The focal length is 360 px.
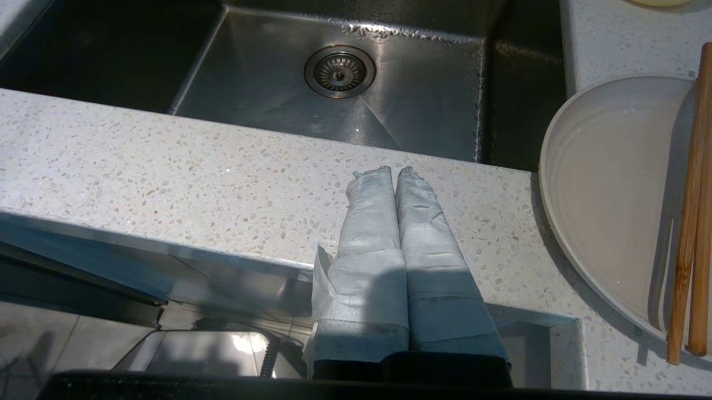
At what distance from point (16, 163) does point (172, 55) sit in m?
0.34

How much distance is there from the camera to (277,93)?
22.70 inches

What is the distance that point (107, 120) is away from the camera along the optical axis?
28.1 centimetres

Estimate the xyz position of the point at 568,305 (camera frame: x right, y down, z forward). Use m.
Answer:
(0.125, 0.062, 0.213)

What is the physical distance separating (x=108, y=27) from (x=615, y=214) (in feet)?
1.81

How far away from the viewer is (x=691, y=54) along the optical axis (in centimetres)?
29.4

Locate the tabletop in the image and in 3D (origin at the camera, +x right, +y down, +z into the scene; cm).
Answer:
[167,167], at (-14.1, -2.6, 26.3)

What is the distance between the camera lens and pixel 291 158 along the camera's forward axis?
0.26 m

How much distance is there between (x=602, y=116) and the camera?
25.5 centimetres

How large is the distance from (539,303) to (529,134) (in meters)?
0.21

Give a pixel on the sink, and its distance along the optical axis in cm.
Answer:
(423, 105), 55.6 cm

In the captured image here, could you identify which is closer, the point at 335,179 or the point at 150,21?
the point at 335,179

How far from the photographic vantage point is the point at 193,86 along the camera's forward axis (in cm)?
58.8

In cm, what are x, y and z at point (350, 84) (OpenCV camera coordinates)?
(-1.5, -19.2, 58.1)

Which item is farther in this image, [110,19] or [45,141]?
[110,19]

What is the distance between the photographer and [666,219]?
0.22 metres

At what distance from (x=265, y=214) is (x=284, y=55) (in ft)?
1.52

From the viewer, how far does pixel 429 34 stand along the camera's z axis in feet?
2.04
